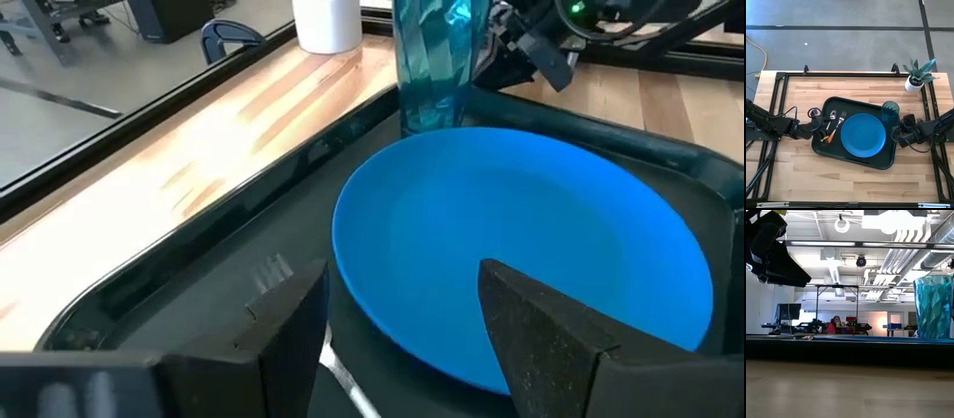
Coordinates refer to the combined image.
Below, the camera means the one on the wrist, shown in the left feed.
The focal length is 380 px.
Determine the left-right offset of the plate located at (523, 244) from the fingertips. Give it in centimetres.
9.8 right
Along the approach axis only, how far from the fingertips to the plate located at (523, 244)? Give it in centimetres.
15.4
